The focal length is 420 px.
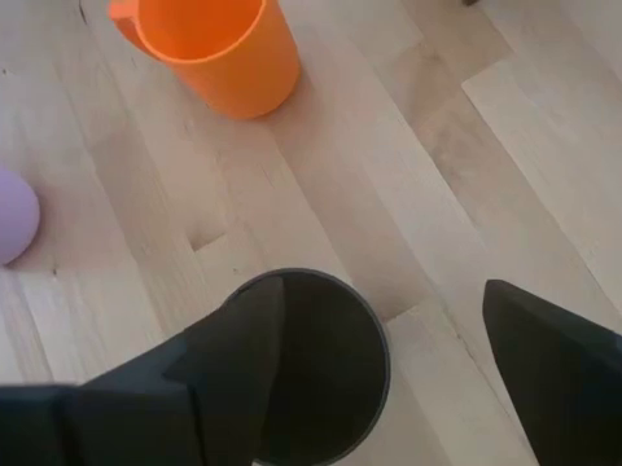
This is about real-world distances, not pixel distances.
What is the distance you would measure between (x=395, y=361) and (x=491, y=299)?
184mm

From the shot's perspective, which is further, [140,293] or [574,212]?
[140,293]

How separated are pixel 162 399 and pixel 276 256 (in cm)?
25.5

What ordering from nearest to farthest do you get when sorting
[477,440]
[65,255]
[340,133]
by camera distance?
[477,440]
[340,133]
[65,255]

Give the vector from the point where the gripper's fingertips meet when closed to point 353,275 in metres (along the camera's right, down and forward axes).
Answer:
(0.008, 0.010, 0.181)

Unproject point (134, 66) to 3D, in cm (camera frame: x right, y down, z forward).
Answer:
(-14.8, -14.1, 36.9)

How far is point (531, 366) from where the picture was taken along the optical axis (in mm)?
81

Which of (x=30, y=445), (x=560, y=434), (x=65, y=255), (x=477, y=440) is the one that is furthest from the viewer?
(x=65, y=255)

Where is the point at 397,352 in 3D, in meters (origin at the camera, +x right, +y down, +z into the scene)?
(0.057, 0.079, 0.271)

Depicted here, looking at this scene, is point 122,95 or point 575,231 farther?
point 122,95

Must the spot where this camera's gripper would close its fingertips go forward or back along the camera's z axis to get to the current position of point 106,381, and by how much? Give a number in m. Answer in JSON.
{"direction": "back", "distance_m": 0.048}

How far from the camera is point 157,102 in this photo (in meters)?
0.356

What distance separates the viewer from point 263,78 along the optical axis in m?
0.279

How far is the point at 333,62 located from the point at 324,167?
85mm

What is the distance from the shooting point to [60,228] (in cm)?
35.5

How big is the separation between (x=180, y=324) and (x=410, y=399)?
0.169 m

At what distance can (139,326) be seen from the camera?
321mm

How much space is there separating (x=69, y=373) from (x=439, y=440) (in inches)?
10.61

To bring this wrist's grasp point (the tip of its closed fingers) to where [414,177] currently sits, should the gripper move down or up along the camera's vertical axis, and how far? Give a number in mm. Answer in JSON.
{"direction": "up", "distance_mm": 57}

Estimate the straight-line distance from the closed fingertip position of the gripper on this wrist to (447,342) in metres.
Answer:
0.178

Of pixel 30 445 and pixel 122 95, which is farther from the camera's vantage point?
pixel 122 95

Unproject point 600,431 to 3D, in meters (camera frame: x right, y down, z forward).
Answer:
(0.046, 0.031, 0.062)

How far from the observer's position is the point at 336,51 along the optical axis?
1.067 ft

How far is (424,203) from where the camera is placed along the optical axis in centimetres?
28.5

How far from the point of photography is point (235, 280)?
1.014ft

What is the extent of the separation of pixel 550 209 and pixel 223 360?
264mm

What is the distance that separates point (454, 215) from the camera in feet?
0.914
